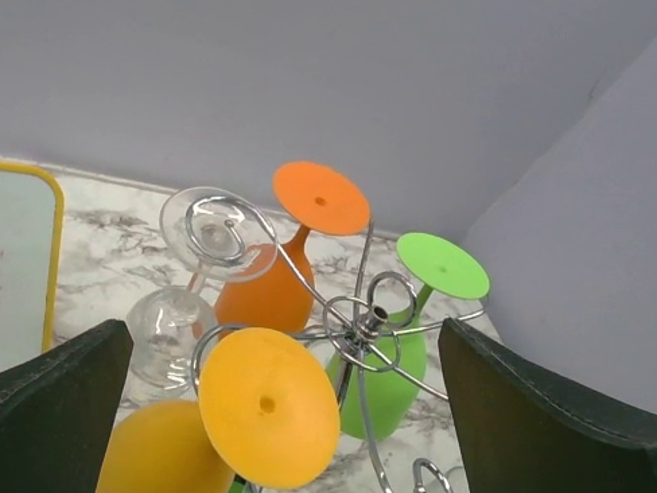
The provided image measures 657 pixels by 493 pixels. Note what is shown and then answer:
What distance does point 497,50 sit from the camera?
0.813 meters

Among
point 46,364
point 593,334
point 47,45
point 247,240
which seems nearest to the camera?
point 46,364

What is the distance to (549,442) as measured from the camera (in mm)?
84

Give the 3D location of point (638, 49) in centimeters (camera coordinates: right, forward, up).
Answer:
(51.7, 90.2, 32.8)

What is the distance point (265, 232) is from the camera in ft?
1.069

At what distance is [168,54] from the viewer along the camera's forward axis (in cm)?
66.5

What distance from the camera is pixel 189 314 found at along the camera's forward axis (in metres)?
0.352

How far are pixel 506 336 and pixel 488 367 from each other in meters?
1.007

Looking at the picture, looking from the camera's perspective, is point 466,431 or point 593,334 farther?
point 593,334

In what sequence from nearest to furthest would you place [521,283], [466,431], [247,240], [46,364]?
[46,364], [466,431], [247,240], [521,283]

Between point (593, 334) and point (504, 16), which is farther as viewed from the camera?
point (593, 334)

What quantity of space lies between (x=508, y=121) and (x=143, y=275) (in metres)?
0.666

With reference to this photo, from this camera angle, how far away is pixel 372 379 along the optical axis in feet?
1.352

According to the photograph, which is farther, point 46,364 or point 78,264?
point 78,264

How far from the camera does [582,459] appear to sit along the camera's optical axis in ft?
0.244

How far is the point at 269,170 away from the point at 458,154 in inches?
13.74

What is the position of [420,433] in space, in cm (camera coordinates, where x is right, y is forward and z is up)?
(13.0, 74.1, -26.4)

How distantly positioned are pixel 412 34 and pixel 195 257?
1.916ft

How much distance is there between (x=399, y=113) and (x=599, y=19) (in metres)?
0.333

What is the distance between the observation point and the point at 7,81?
2.069 feet

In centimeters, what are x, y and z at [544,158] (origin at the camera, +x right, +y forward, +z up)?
(41.8, 104.0, 17.0)

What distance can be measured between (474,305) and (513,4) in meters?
0.545

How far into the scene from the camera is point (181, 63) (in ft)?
2.229
